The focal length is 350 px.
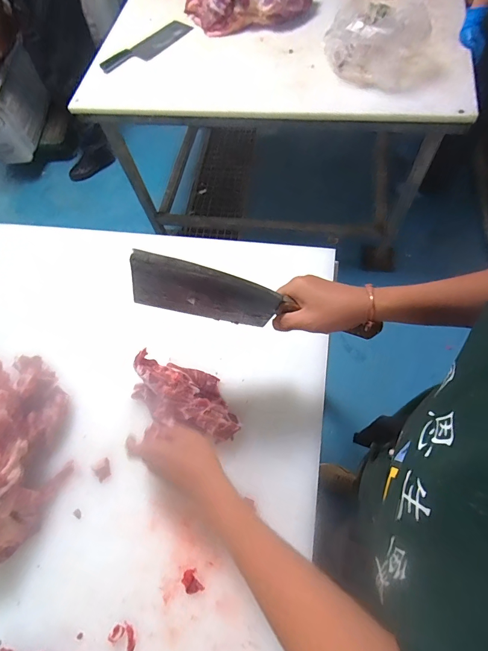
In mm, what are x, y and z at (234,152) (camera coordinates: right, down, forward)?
(-51, -883, 1779)

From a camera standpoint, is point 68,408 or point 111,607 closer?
point 111,607

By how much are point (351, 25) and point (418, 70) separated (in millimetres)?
217

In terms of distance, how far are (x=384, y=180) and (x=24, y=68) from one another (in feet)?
4.944

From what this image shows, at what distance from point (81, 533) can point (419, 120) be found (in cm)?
114.4

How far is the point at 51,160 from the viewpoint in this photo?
5.619 feet

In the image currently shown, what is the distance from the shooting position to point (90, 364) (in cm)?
62.7

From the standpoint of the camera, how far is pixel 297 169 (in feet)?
5.016

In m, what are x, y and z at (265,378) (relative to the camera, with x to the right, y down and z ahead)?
(0.037, 0.092, 0.611)

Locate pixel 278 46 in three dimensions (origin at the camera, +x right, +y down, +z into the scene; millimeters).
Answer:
(100, -807, 1008)

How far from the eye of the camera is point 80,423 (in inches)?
23.32

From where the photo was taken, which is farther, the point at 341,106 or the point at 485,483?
the point at 341,106

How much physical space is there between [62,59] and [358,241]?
1367mm

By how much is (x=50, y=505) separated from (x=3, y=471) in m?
0.095

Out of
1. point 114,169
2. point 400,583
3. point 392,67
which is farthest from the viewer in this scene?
point 114,169

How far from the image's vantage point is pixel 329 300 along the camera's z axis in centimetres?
44.0

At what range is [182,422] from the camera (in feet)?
1.787

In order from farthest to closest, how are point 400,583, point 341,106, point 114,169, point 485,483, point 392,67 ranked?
1. point 114,169
2. point 341,106
3. point 392,67
4. point 400,583
5. point 485,483

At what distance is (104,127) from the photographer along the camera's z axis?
1101mm

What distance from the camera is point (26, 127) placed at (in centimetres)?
154.2

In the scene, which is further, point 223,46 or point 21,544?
point 223,46

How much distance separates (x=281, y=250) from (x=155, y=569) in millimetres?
582

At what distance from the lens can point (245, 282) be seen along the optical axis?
1.461ft
